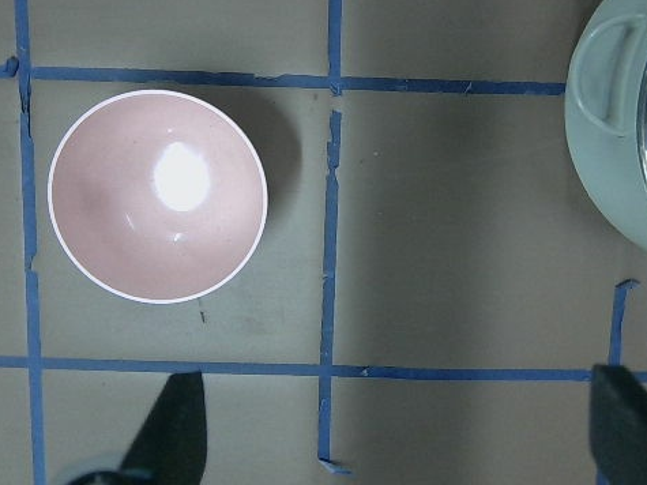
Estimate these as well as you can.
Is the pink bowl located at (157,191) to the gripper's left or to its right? Left.
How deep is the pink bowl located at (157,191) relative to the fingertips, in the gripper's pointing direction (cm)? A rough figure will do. About 33 cm, forward only.
